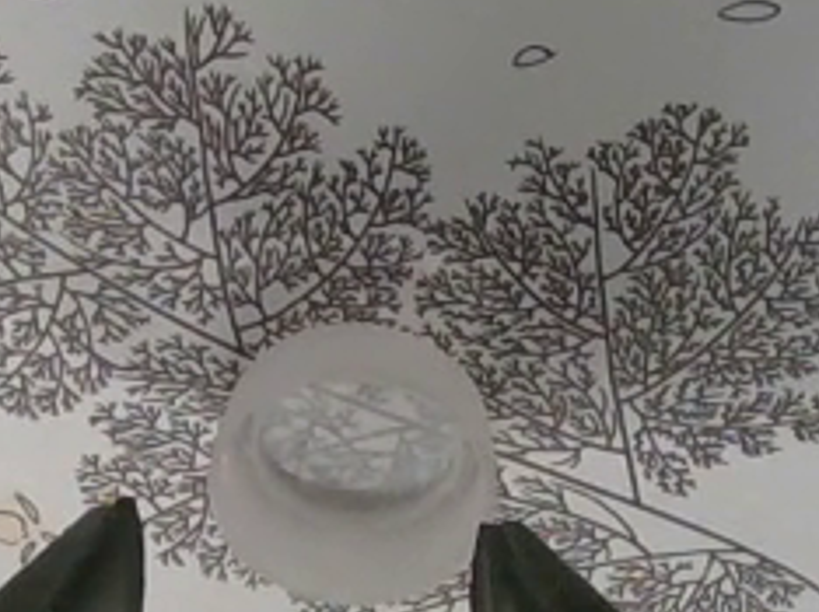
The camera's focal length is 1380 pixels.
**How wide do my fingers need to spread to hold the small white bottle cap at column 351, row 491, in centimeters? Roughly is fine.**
The real width of the small white bottle cap at column 351, row 491 is roughly 3 centimeters.

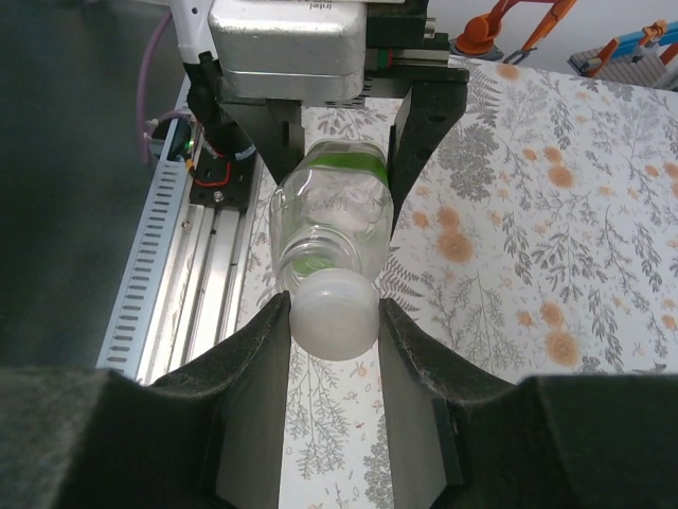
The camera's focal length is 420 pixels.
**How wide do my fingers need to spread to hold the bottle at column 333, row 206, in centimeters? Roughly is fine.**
The real width of the bottle at column 333, row 206 is roughly 5 centimeters.

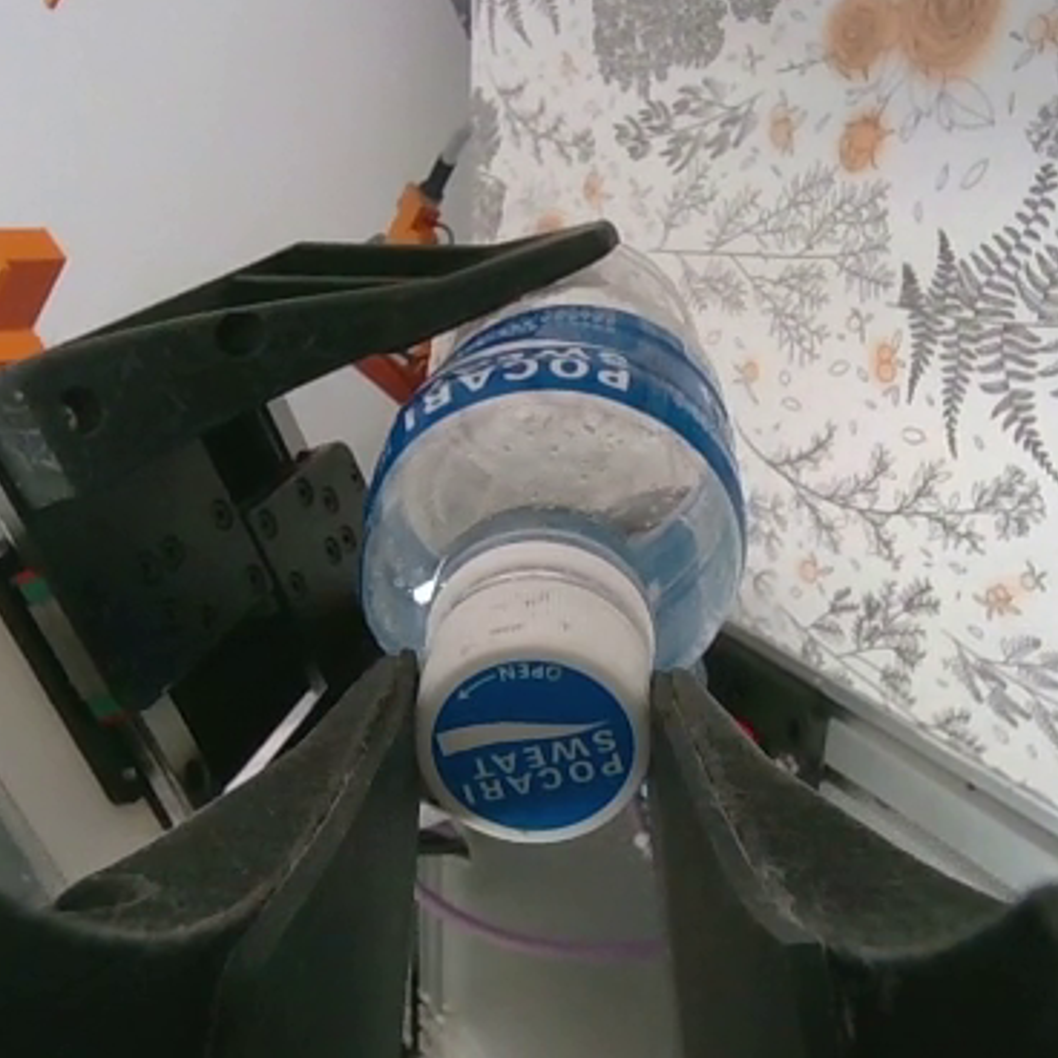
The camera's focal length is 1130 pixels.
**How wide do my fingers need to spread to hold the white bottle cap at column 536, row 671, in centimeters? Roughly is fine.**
The real width of the white bottle cap at column 536, row 671 is roughly 3 centimeters.

